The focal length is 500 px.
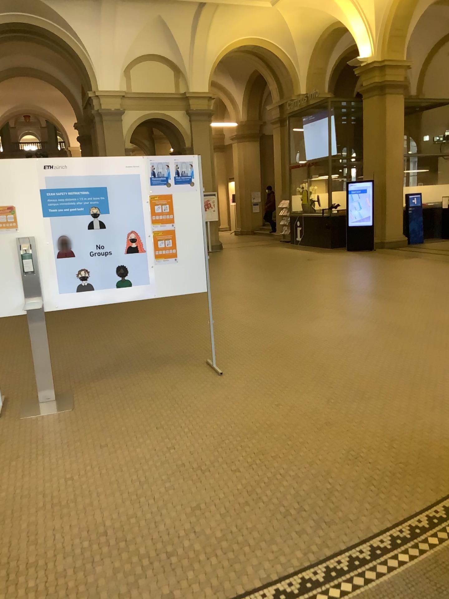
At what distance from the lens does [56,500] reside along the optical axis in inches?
104

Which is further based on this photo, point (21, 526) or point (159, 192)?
point (159, 192)

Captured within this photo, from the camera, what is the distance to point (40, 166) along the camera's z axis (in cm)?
382

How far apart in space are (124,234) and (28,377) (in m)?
1.49

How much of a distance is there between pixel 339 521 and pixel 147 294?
249 cm

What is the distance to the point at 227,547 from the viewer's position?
87.0 inches

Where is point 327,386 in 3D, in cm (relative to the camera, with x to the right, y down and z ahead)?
(83, 75, 399)

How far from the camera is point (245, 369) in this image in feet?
14.6

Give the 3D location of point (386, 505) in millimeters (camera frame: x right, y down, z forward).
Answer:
(797, 1043, 2441)

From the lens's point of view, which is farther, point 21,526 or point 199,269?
point 199,269

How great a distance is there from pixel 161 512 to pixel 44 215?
8.07 feet

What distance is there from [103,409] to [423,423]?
229 centimetres

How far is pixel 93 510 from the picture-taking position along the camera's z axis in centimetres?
254

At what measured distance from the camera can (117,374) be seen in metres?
4.53

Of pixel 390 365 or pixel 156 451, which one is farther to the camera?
pixel 390 365

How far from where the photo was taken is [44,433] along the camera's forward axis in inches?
136

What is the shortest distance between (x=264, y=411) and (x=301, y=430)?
386 millimetres

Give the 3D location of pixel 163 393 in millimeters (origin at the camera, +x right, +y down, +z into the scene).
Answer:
(-487, 816, 4051)

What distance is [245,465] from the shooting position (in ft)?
9.47

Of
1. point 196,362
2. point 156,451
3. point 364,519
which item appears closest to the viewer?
point 364,519

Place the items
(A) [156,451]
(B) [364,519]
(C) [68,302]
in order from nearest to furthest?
(B) [364,519] → (A) [156,451] → (C) [68,302]

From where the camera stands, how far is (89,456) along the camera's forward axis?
10.2ft

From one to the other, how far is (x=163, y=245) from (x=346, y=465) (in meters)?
2.36
